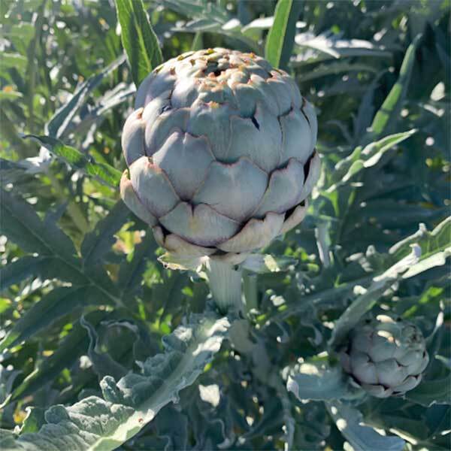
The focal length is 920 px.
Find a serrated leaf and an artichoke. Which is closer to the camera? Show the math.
Serrated leaf: at (371, 295), depth: about 59.4 cm
Artichoke: at (219, 153), depth: about 48.5 cm
Depths: 48.5 < 59.4
Closer to the camera: artichoke
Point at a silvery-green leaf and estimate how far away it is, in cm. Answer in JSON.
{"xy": [318, 382], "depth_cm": 60.8}
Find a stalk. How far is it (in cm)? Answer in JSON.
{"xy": [225, 285], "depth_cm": 59.3}
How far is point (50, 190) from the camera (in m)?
0.741
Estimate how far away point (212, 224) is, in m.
0.494
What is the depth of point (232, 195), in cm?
48.7
